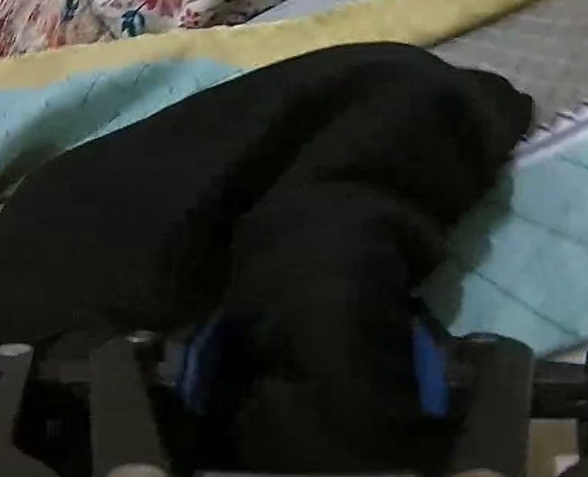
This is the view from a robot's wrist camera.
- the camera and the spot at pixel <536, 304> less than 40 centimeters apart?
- Yes.
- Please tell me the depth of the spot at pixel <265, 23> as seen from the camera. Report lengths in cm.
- I'd say 36.4 centimeters.
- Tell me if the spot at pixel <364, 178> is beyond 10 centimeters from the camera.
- Yes.
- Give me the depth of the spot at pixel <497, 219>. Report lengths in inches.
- 7.6 inches or so.
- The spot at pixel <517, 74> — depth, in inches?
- I'd say 9.0 inches.
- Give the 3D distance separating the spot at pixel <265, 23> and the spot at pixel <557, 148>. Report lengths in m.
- Just about 0.233 meters.
